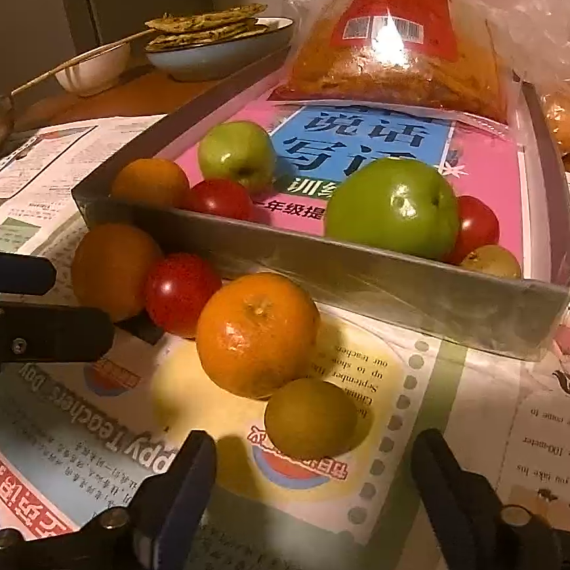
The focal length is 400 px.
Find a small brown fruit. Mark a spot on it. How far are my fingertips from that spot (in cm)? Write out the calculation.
Where the fingertips would meet: at (320, 443), depth ≈ 12.9 cm
Small brown fruit: at (311, 416), depth ≈ 11.1 cm
Ahead = object depth - fingertip depth = 11.1 - 12.9 = -1.8 cm
Right of the fingertips ≈ -0.3 cm
Down from the fingertips ≈ -1.3 cm
Distance = √(ahead² + right² + down²) = √((-1.8)² + (-0.3)² + (-1.3)²) = 2.2 cm
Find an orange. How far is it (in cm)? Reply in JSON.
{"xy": [256, 333], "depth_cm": 11.7}
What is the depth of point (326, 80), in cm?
25.6
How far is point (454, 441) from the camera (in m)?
0.12
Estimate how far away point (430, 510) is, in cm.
9.2
